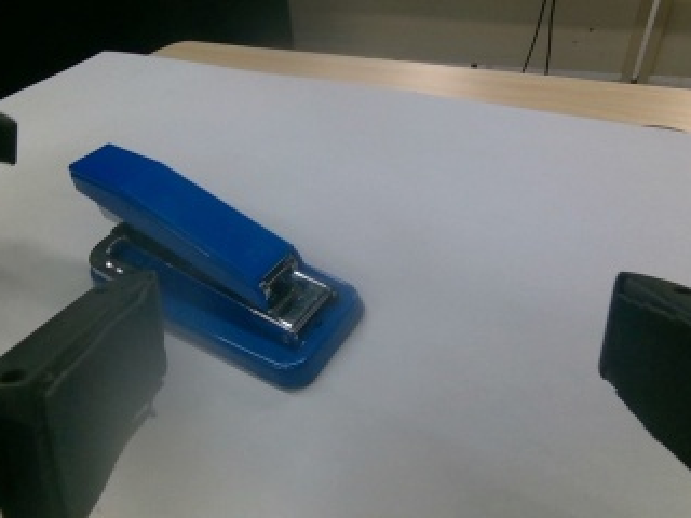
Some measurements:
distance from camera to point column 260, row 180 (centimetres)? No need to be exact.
About 28 centimetres from the camera.
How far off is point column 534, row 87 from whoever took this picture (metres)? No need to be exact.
Maybe 0.36 metres.
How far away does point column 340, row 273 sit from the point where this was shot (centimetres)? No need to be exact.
Looks like 21 centimetres.
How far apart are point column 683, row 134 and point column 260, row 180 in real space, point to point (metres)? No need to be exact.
Estimated: 0.23 metres.
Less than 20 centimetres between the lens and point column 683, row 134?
No.
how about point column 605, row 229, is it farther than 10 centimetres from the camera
Yes.
